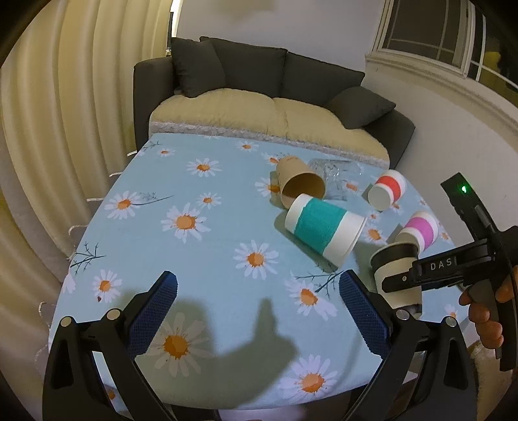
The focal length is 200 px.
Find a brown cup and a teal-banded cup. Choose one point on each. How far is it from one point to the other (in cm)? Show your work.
Brown cup: pixel (290, 165), depth ≈ 30.0 cm
Teal-banded cup: pixel (330, 228), depth ≈ 21.8 cm
Offset in the image plane ≈ 9.8 cm
Depth offset = 30.0 - 21.8 = 8.2 cm
Straight-line distance = sqrt(offset in the image plane^2 + depth offset^2) = sqrt(9.8^2 + 8.2^2) = 12.8 cm
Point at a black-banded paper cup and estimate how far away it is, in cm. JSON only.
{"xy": [394, 259], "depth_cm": 19.9}
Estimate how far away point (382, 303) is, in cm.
7.3
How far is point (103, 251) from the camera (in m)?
0.19
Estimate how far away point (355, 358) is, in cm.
15.8
